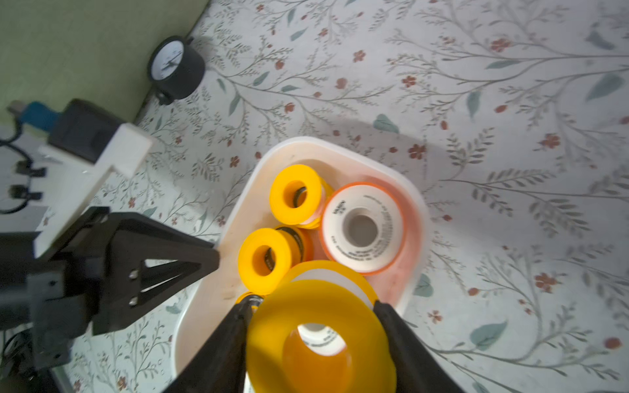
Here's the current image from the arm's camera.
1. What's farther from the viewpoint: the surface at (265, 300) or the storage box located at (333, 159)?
The storage box located at (333, 159).
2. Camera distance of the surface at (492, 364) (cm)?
17.7 centimeters.
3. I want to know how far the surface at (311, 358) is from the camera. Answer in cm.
9.7 centimeters.
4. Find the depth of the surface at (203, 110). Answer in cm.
36.4 centimeters.
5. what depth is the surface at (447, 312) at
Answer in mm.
194 millimeters.
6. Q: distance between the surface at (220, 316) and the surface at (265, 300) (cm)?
20.1 centimeters.
